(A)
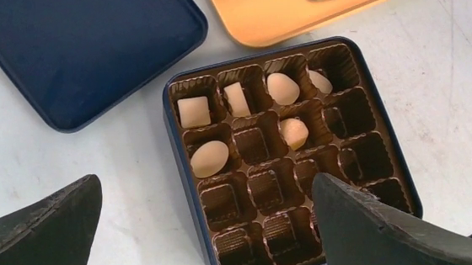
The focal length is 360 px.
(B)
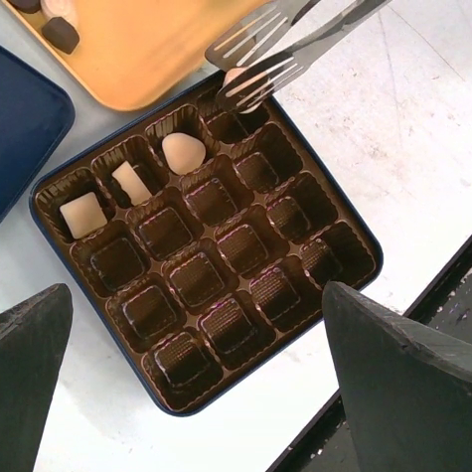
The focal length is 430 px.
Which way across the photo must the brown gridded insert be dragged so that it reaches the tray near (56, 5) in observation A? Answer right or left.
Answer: Left.
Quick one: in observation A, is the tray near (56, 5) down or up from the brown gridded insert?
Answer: Up.
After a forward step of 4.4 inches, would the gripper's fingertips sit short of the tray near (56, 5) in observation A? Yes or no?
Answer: Yes.
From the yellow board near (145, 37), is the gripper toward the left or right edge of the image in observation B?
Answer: Right.
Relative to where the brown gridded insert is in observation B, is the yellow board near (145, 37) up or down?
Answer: Up.
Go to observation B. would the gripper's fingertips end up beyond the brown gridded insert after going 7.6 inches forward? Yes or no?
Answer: Yes.
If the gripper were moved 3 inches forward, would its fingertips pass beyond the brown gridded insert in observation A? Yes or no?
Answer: No.
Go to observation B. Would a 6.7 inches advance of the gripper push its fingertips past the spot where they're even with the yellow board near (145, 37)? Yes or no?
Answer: No.
